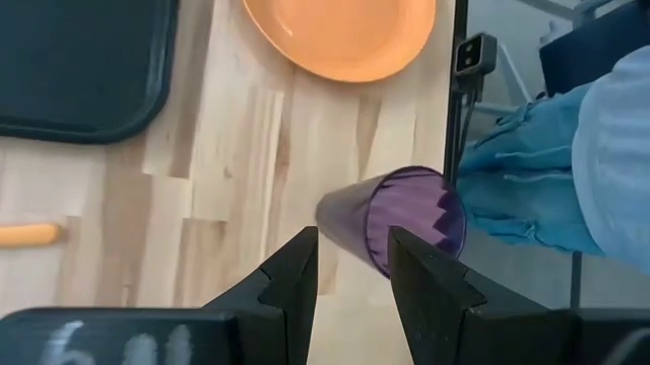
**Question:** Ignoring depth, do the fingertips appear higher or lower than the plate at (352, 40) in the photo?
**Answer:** Lower.

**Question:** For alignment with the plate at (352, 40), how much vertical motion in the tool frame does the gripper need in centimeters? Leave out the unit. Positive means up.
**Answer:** +8.7

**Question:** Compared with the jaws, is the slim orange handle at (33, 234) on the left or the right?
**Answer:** left

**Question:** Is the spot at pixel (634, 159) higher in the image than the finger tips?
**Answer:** Yes.

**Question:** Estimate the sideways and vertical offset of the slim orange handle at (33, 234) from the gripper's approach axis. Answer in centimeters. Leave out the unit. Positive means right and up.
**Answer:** (-27.7, -8.7)

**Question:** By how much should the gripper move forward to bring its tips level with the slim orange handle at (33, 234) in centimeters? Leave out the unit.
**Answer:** 16.4

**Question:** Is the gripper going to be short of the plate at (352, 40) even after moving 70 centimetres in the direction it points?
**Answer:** No.

